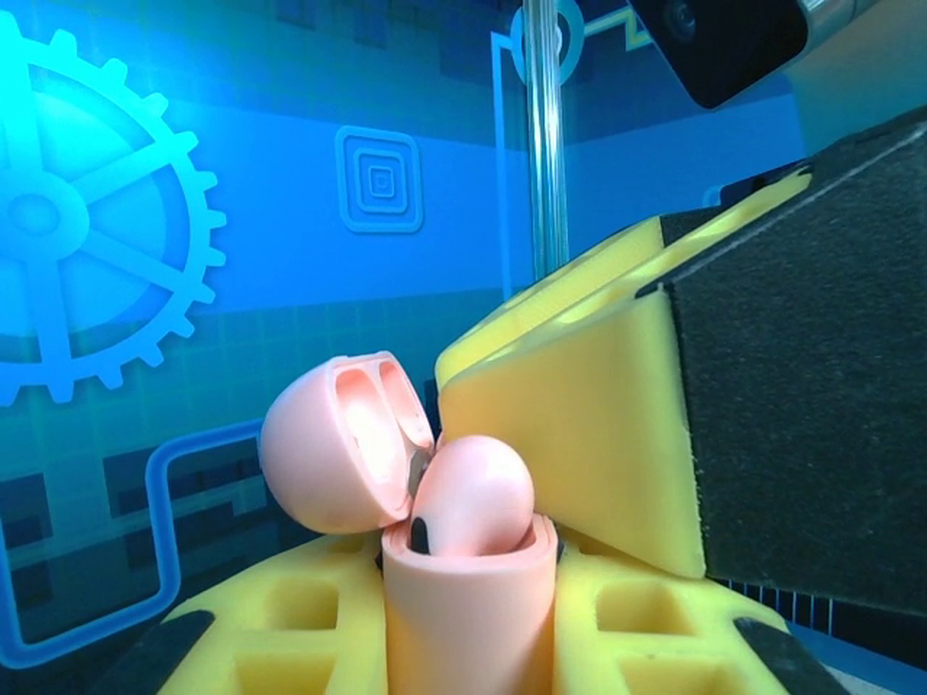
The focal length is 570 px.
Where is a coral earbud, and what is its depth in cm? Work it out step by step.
Location: (474, 500)
Edge pixels: (416, 495), (533, 495)
Apparent size = 533 - 416 = 117 px
Actual size ≈ 1.4 cm
Depth = focal length · actual size / apparent size = 570 · 1.4 / 117 = 6.8 cm
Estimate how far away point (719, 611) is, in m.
0.06
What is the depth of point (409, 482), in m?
0.07
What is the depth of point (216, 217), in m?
0.52
